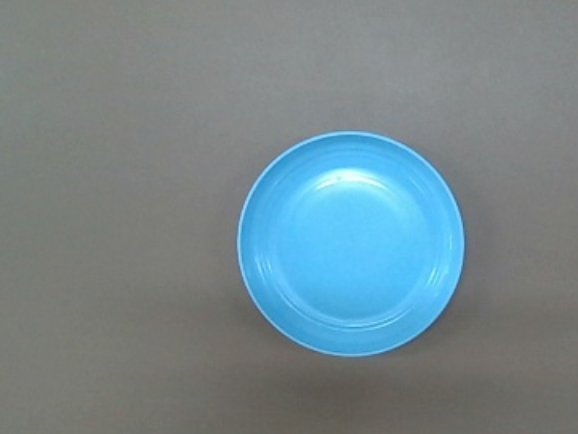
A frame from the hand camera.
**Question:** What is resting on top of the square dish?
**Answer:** Nothing; the dish is round.

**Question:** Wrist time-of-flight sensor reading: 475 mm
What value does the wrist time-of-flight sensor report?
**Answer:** The wrist time-of-flight sensor reports 475 mm.

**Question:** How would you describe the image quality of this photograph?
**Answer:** The image is somewhat soft and grainy, with bright reflections on the glossy object.

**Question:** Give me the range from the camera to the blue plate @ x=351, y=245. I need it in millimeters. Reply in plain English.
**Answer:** Looks like 558 mm.

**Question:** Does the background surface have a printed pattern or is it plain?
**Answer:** It is plain.

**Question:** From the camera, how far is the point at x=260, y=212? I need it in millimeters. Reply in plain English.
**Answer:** I'd estimate 556 mm.

